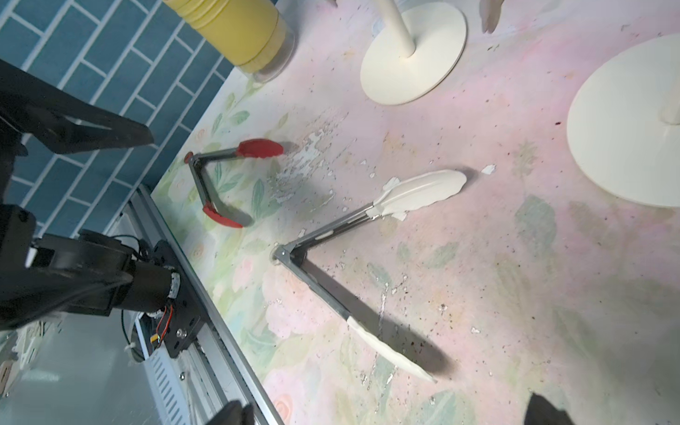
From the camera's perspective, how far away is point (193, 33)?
2.182 feet

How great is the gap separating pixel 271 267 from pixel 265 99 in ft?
0.960

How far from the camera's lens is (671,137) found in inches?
8.17

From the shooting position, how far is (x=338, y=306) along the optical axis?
12.18 inches

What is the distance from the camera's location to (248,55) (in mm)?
529

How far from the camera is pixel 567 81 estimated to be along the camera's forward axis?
0.273 m

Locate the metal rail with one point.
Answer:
[230,353]

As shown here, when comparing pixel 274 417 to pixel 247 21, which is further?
pixel 247 21

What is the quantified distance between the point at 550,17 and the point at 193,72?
63.9 cm

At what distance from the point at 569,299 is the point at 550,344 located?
34 millimetres

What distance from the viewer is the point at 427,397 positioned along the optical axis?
245mm

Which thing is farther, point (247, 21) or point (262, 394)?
point (247, 21)

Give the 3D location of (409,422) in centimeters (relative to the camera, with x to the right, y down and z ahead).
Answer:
(5.8, 16.2, 24.6)

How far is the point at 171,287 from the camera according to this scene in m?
0.479

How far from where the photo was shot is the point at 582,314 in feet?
0.670

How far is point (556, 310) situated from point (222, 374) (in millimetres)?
366

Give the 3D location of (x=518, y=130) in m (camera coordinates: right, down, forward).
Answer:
(0.170, -0.072, 0.283)

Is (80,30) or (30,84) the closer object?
(30,84)
